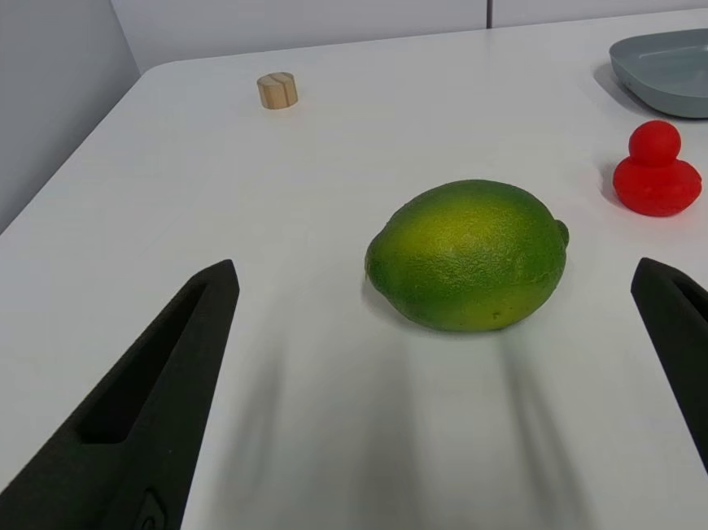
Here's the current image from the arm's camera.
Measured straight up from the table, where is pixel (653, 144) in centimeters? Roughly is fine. ~4 cm
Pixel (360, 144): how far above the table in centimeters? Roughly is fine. ~0 cm
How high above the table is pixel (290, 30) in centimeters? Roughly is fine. ~2 cm
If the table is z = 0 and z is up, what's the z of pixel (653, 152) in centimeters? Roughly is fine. ~3 cm
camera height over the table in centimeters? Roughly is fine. ~18 cm
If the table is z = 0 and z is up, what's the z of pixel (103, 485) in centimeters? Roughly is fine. ~12 cm
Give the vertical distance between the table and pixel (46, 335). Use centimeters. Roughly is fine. ~0 cm
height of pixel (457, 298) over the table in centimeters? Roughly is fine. ~3 cm
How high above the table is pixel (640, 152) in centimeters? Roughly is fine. ~3 cm
